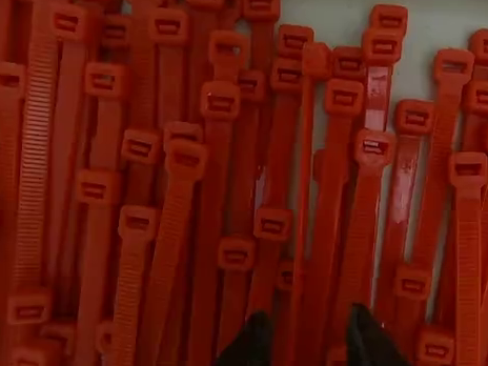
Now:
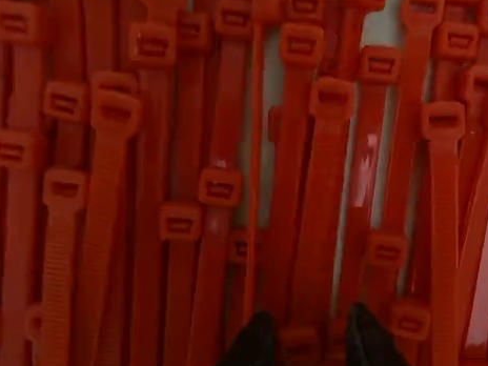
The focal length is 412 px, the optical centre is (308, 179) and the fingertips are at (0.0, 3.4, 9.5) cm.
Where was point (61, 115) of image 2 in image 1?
[136, 157]
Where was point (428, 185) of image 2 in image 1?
[454, 226]
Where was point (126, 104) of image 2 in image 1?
[196, 152]
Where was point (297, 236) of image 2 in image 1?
[338, 270]
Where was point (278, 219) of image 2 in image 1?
[318, 251]
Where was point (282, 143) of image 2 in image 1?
[323, 183]
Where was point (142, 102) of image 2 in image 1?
[208, 149]
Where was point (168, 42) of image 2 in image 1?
[234, 100]
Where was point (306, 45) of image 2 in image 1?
[349, 98]
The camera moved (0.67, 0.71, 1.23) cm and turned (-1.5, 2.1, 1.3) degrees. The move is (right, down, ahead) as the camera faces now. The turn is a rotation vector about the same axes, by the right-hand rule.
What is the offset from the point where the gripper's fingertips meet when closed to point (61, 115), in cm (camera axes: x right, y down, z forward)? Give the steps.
Match in image 1: (136, 157)
Lens distortion: small
Without the rotation = (136, 157) rotated by (1.5, -2.1, -1.3) degrees = (117, 150)
Parallax in x = 117 − 61 = 56 px
Pixels from centre = 117 − 308 = -191 px
Depth = (focal length × move right − pixels from centre × move ahead) / parallax = (412 × 0.67 − (-191) × 1.23) / 56 = (276.04 − (-234.93)) / 56 = 510.97 / 56 = 9.1 cm
Right of the camera = (x − centre x) × depth / focal length = (61 − 308) × 9.1 / 412 = -5.5 cm
Down from the camera = (y − centre y) × depth / focal length = (115 − 179) × 9.1 / 412 = -1.4 cm
Offset = (right, down, depth) − fingertips = (-5.5, -1.4, 9.1) − (0.0, 3.4, 9.5) = (-5.5, -4.8, -0.4) cm
Would the fingertips close on that exact spot? no
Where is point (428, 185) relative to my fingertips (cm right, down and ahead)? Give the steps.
Match in image 1: (454, 226)
Lens distortion: small
Without the rotation = (454, 226) rotated by (1.5, -2.1, -1.3) degrees = (438, 211)
Parallax in y = 211 − 185 = 26 px
Pixels from centre = 211 − 179 = 32 px
Depth = (focal length × move down − pixels from centre × move ahead) / parallax = (412 × 0.71 − 32 × 1.23) / 26 = (292.52 − 39.36) / 26 = 253.16 / 26 = 9.7 cm
Right of the camera = (x − centre x) × depth / focal length = (428 − 308) × 9.7 / 412 = 2.8 cm
Down from the camera = (y − centre y) × depth / focal length = (185 − 179) × 9.7 / 412 = 0.1 cm
Offset = (right, down, depth) − fingertips = (2.8, 0.1, 9.7) − (0.0, 3.4, 9.5) = (2.8, -3.3, 0.2) cm
Would the fingertips close on that exact spot? no
